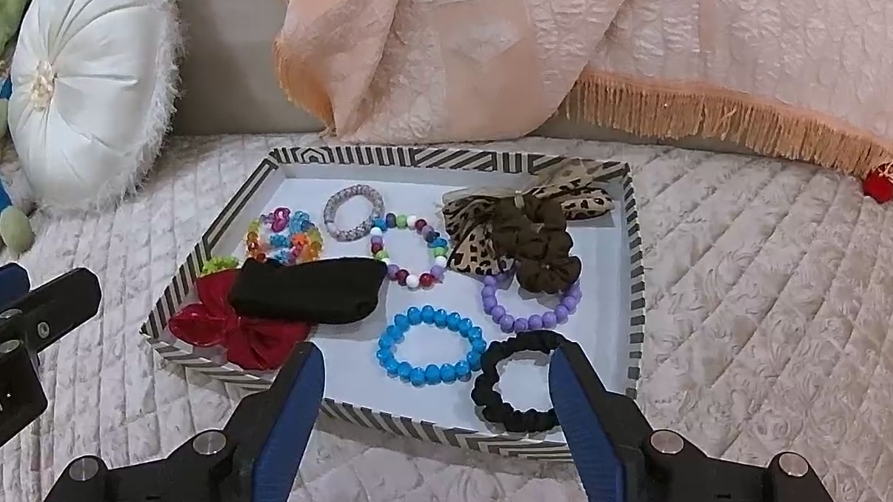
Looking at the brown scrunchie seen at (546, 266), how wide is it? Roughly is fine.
5 cm.
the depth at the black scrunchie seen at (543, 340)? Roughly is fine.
26 cm.
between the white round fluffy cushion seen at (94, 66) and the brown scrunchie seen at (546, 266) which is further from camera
The white round fluffy cushion.
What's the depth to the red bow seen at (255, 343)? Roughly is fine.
29 cm.
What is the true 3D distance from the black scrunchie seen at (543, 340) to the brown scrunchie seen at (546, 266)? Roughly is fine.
5 cm.
